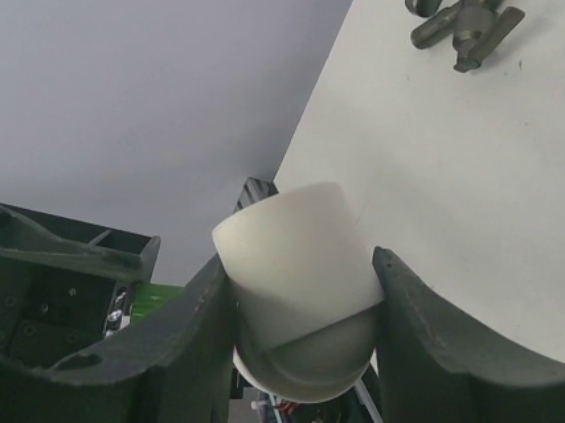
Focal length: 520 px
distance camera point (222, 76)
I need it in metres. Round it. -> 0.68 m
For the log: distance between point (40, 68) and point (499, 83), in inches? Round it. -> 20 in
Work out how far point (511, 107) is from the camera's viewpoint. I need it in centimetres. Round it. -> 36 cm
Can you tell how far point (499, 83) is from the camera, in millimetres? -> 369 mm
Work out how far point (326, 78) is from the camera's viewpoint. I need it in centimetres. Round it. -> 62 cm
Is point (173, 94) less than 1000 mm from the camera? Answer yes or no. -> yes
